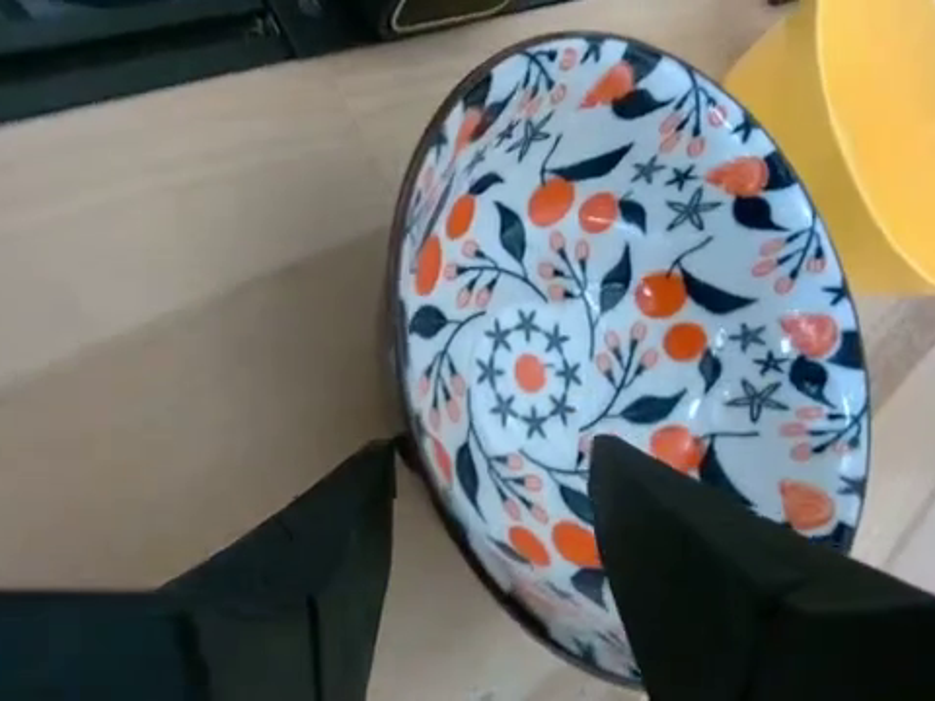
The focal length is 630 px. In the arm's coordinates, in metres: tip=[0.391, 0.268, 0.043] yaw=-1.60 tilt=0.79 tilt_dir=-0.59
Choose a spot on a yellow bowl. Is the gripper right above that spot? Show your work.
Yellow bowl: pixel (858, 80)
Going straight down, the gripper lands at: (389, 480)
Offset right in the picture ≈ 0.179 m
Offset up in the picture ≈ 0.156 m
Picture right, in the arm's axes = (cos(yaw), sin(yaw)) = (cos(-1.60), sin(-1.60)) = (-0.029, -1.000)
Picture up, in the arm's axes = (-sin(yaw), cos(yaw)) = (1.000, -0.029)
Move = offset right × picture right + offset up × picture up = 0.179 × (-0.029, -1.000) + 0.156 × (1.000, -0.029) = (0.151, -0.184) m
Target = tip + move = (0.391, 0.268) + (0.151, -0.184) = (0.542, 0.084) m
Distance to move = √(0.151² + (-0.184)²) = 0.238 m
Lined up (within 0.02 m)? 0.238 ≥ 0.02, so no
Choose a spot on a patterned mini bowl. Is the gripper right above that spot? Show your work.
Patterned mini bowl: pixel (620, 295)
Going straight down, the gripper lands at: (389, 480)
Offset right in the picture ≈ 0.051 m
Offset up in the picture ≈ 0.046 m
Picture right, in the arm's axes = (cos(yaw), sin(yaw)) = (cos(-1.60), sin(-1.60)) = (-0.029, -1.000)
Picture up, in the arm's axes = (-sin(yaw), cos(yaw)) = (1.000, -0.029)
Move = offset right × picture right + offset up × picture up = 0.051 × (-0.029, -1.000) + 0.046 × (1.000, -0.029) = (0.045, -0.052) m
Target = tip + move = (0.391, 0.268) + (0.045, -0.052) = (0.436, 0.216) m
Distance to move = √(0.045² + (-0.052)²) = 0.069 m
Lined up (within 0.02 m)? 0.069 ≥ 0.02, so no
